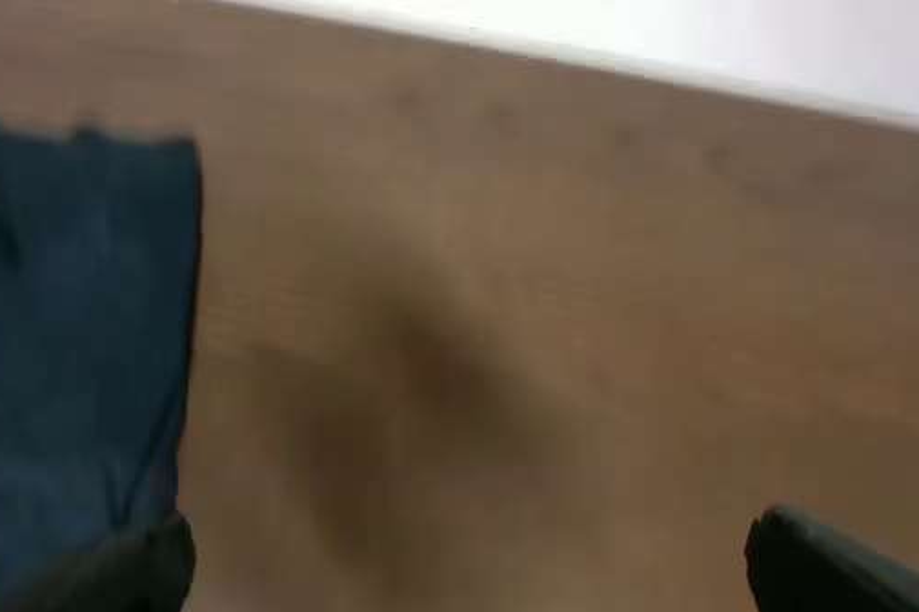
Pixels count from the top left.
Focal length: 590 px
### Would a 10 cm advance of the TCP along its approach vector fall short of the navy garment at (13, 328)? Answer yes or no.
yes

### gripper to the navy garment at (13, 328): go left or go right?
left

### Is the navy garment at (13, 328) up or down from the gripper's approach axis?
down

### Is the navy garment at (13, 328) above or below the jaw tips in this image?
above

